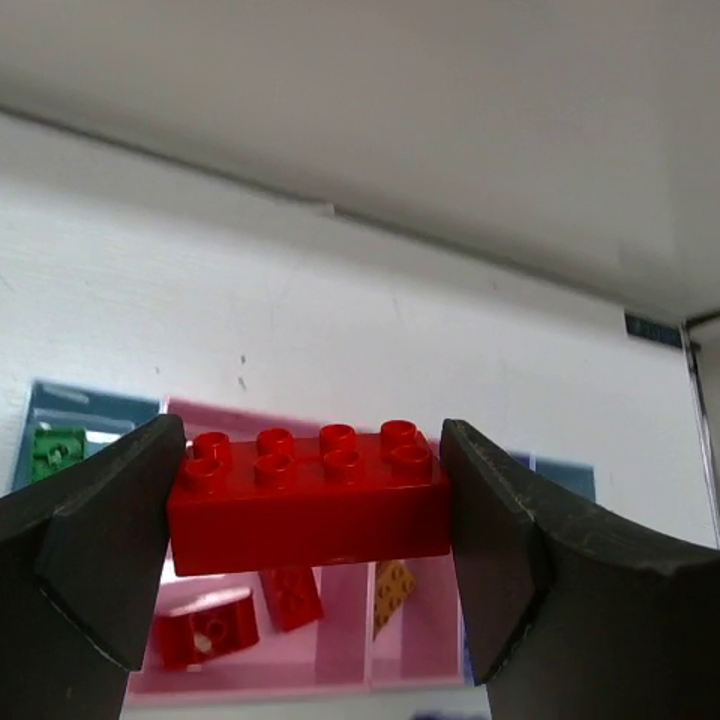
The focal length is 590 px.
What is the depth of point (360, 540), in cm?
13.1
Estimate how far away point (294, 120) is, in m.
0.446
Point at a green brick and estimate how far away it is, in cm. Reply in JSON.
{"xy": [59, 446], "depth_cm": 36.4}
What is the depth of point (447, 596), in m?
0.426
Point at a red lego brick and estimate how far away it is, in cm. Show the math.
Pixel: (341, 495)
Opposite edges: (168, 507), (448, 486)
Apparent size = sqrt((448 - 168)^2 + (507 - 486)^2) = 281 px
Real size: about 6.1 cm
Distance = focal length * real size / apparent size = 590 * 6.1 / 281 = 12.8 cm
